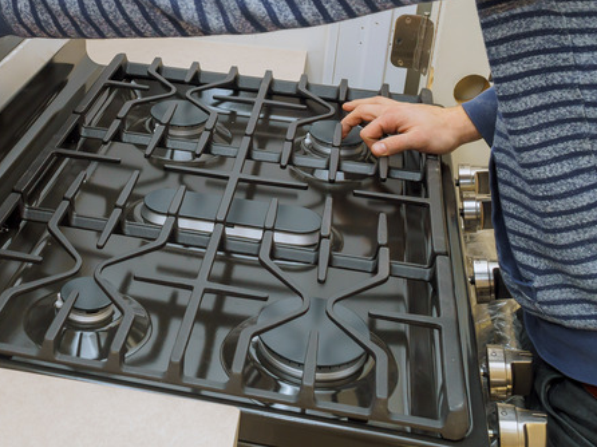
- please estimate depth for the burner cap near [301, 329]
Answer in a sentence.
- The burner cap near [301, 329] is at a depth of 129.7 centimetres.
